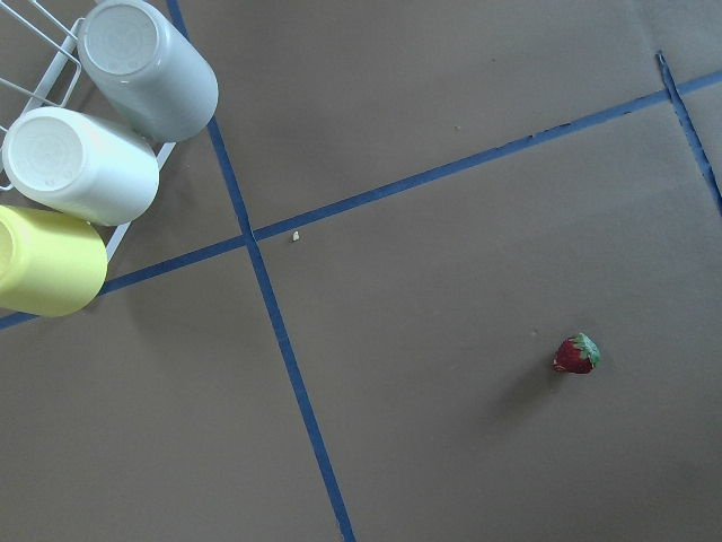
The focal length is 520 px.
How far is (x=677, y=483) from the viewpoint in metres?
0.434

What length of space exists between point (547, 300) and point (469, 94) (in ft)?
0.637

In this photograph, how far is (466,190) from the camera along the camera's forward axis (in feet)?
1.505

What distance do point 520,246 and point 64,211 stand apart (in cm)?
34.8

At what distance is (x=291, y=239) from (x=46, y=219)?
7.34 inches

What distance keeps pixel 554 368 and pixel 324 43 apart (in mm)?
349

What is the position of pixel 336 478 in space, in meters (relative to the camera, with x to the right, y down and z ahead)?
(-0.021, 0.170, 0.437)

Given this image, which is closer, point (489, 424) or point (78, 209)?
point (78, 209)

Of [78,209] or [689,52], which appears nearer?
[78,209]

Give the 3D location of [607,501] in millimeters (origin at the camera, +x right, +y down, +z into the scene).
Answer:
(204, 189, 433)

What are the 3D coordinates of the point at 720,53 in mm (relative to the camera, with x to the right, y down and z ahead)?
(324, -199, 470)

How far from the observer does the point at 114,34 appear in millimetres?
311

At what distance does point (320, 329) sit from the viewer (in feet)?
1.470

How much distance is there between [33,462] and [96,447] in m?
0.055

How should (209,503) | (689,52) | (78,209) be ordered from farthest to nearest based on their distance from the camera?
(689,52) > (209,503) > (78,209)

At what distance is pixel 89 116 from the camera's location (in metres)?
0.326

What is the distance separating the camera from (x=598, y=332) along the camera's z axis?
1.465 ft

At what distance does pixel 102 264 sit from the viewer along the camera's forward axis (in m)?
0.368

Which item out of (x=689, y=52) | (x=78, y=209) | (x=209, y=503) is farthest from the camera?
(x=689, y=52)

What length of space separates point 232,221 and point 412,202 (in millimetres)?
157

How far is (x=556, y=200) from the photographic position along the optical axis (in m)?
0.457

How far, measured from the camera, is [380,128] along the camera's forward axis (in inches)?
18.27

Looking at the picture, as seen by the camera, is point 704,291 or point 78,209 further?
point 704,291
